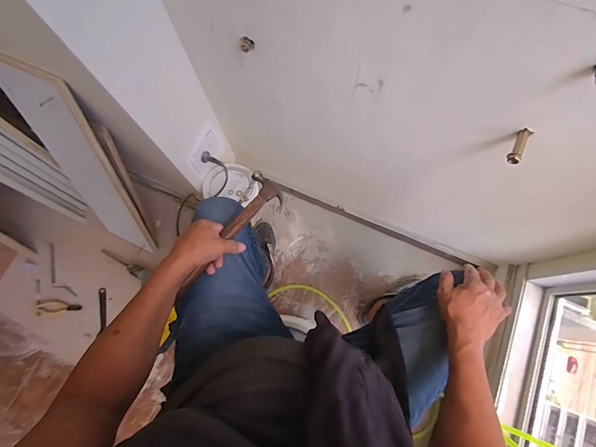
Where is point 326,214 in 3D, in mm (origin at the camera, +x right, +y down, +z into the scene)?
(106, -33, 1100)

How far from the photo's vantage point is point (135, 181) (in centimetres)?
108.4

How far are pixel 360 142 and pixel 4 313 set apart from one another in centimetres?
132.0

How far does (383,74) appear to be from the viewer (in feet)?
1.555

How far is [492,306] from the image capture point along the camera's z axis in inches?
19.11

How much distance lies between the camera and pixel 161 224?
1106 mm

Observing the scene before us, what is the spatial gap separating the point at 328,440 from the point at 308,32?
1.777ft

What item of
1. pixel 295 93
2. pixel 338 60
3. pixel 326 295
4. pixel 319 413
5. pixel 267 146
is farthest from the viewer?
pixel 326 295

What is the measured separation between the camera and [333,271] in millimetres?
1025

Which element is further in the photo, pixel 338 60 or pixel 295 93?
pixel 295 93

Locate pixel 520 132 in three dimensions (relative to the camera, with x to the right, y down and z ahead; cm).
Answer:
(34.9, -14.3, 45.5)

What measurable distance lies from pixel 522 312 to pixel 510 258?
0.151m

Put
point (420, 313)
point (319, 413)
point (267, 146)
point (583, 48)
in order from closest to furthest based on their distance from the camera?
point (319, 413), point (583, 48), point (420, 313), point (267, 146)

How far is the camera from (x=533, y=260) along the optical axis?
772 mm

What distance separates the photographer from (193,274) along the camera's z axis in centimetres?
52.5

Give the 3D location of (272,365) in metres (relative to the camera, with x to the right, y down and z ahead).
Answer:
(-0.033, 0.185, 0.376)

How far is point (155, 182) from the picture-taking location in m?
1.187

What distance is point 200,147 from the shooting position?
2.736 feet

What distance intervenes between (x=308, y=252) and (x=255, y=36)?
0.697m

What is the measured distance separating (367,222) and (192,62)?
0.714m

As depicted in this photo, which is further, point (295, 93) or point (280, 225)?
point (280, 225)

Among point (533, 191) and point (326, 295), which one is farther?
point (326, 295)

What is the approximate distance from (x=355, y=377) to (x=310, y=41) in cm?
50.6
